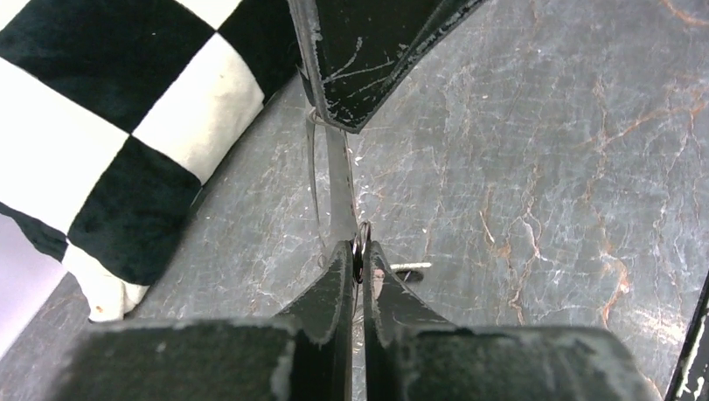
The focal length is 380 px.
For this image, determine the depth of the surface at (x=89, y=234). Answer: 0.417 m
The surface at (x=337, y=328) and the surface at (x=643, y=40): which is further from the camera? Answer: the surface at (x=643, y=40)
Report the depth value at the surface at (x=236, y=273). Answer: 0.450 m
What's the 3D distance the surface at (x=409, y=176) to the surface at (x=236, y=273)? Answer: 0.232 m
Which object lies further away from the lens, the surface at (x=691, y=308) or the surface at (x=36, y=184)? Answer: the surface at (x=36, y=184)
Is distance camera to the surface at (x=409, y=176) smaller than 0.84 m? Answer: yes
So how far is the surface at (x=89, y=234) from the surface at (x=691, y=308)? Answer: 0.554 m
